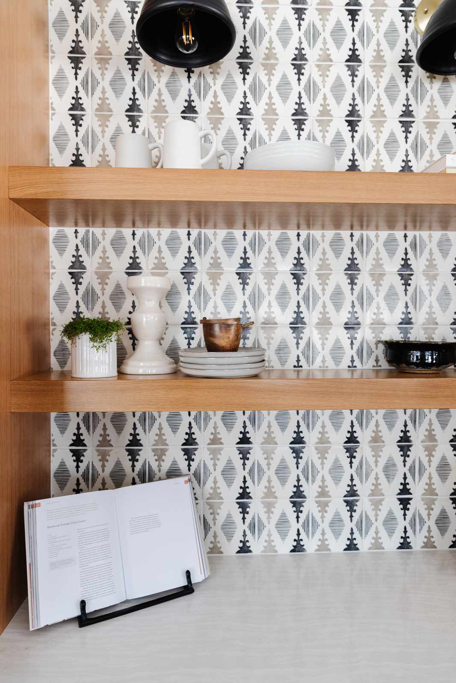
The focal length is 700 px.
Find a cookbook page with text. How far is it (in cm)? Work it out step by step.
Position in the image: (75, 555)
Endpoints: (68, 618), (81, 494)
Size in pixels = sqrt((81 - 68)^2 + (618 - 494)^2) = 125 px
Physical size: about 25.4 cm
Distance = focal length * physical size / size in pixels = 700 * 25.4 / 125 = 142.2 cm
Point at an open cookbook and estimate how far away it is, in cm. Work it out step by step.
Position in the image: (110, 547)
Endpoints: (28, 573), (198, 520)
Size in pixels = sqrt((198 - 28)^2 + (573 - 520)^2) = 178 px
Physical size: about 37.0 cm
Distance = focal length * physical size / size in pixels = 700 * 37.0 / 178 = 145.5 cm
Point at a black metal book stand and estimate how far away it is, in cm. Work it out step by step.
Position in the image: (134, 607)
Endpoints: (78, 622), (193, 588)
Size in pixels = sqrt((193 - 78)^2 + (622 - 588)^2) = 120 px
Physical size: about 24.3 cm
Distance = focal length * physical size / size in pixels = 700 * 24.3 / 120 = 141.8 cm
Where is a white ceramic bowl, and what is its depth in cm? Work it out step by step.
Position in the image: (291, 157)
Endpoints: (245, 159), (334, 156)
Size in pixels = sqrt((334 - 245)^2 + (159 - 156)^2) = 89 px
Physical size: about 18.4 cm
Distance = focal length * physical size / size in pixels = 700 * 18.4 / 89 = 144.7 cm
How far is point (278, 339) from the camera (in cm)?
167.8
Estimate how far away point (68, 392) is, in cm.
137.5
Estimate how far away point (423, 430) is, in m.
1.697
